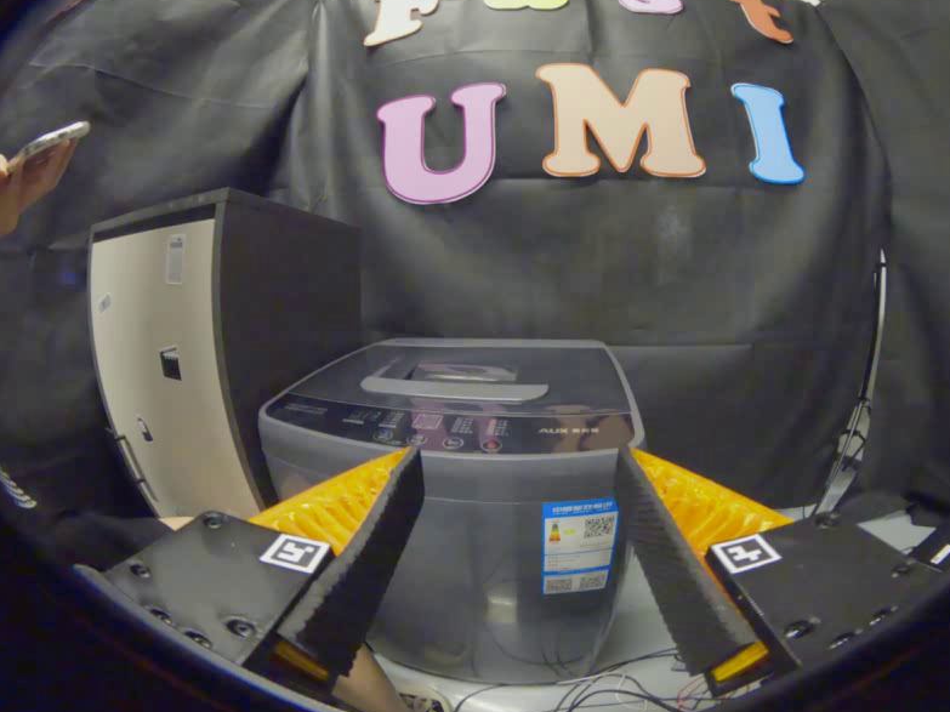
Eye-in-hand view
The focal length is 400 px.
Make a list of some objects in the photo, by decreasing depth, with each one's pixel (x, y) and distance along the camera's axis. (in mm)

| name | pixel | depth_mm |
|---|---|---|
| colorful decorative letter | [408, 177] | 778 |
| colorful decorative letter | [654, 108] | 691 |
| colorful decorative letter | [773, 163] | 679 |
| gray washing machine | [511, 568] | 293 |

